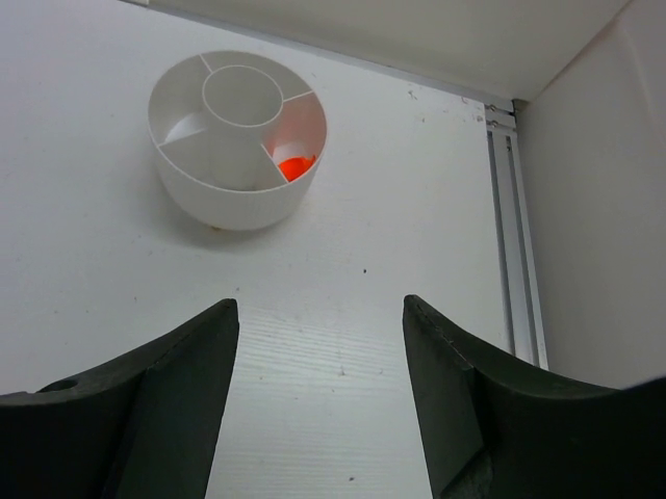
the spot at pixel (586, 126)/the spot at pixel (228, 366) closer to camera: the spot at pixel (228, 366)
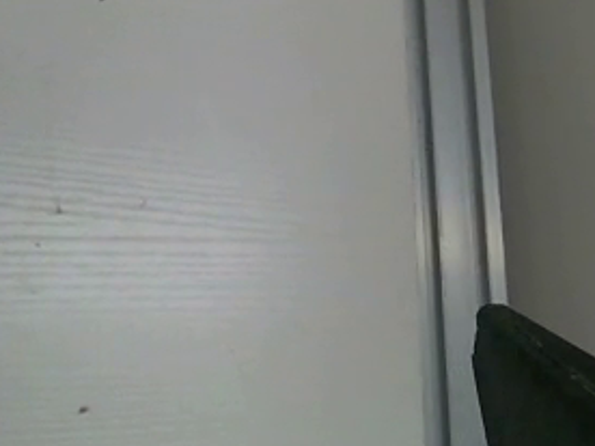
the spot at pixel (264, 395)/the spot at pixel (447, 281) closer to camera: the spot at pixel (264, 395)
